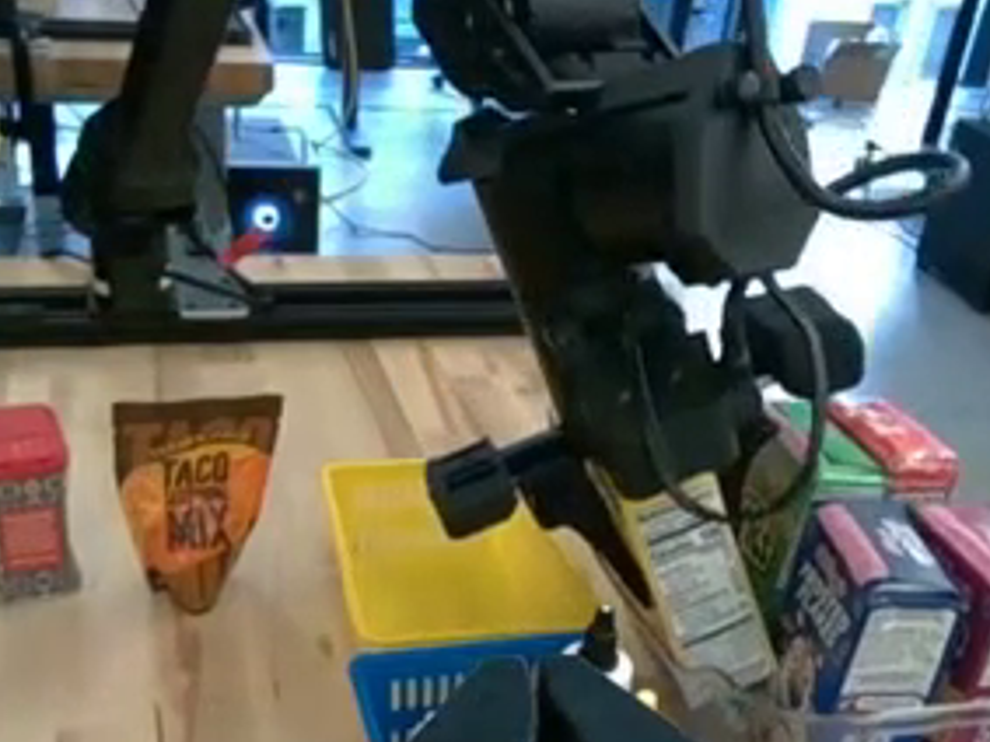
* **the taco mix packet - width:** 6.8 cm
* **the yellow basket seen at (481, 586) observed depth:** 62.1 cm
